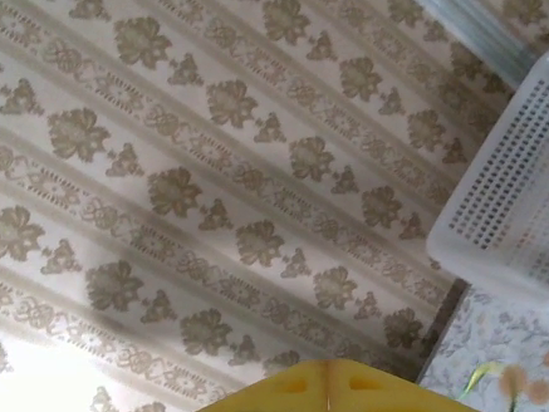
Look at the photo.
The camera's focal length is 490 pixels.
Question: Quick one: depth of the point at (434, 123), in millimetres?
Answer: About 750 mm.

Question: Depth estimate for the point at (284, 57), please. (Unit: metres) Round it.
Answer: About 0.68 m.

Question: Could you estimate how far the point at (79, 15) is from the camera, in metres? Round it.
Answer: About 0.61 m.

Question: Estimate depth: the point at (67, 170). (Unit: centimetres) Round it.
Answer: About 62 cm.

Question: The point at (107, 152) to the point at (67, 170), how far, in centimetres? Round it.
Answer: About 5 cm.

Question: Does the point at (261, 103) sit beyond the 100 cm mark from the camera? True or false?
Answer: False.

